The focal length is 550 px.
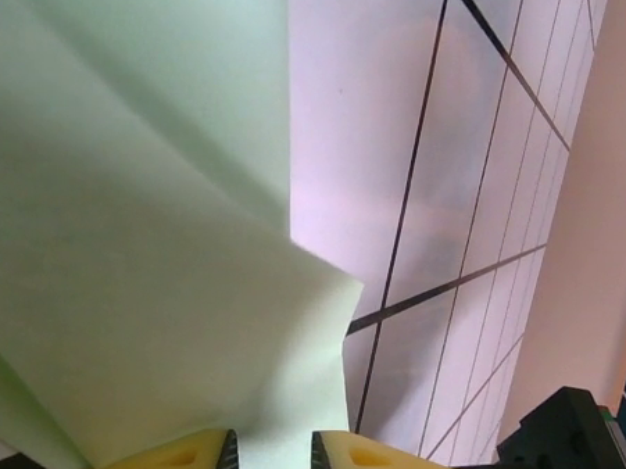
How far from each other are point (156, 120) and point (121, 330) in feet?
0.096

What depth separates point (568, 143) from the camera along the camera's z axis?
567 mm

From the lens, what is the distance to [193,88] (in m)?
0.077

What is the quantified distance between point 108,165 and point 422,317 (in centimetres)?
17.1

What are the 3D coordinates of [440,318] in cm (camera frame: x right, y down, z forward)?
(5.6, 3.7, 24.8)

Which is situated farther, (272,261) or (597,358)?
(597,358)

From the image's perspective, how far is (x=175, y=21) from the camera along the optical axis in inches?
2.82

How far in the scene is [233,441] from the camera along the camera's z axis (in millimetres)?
88

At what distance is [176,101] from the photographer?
7.5 cm

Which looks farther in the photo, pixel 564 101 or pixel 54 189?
pixel 564 101

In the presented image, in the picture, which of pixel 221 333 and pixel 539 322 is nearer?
pixel 221 333

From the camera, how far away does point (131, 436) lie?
78 millimetres

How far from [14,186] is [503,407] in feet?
2.118

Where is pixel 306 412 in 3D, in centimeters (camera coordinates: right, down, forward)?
(-0.2, 4.3, 13.0)

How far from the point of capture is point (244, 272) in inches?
3.80

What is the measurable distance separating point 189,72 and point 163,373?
45 mm

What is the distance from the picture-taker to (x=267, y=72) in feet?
0.303
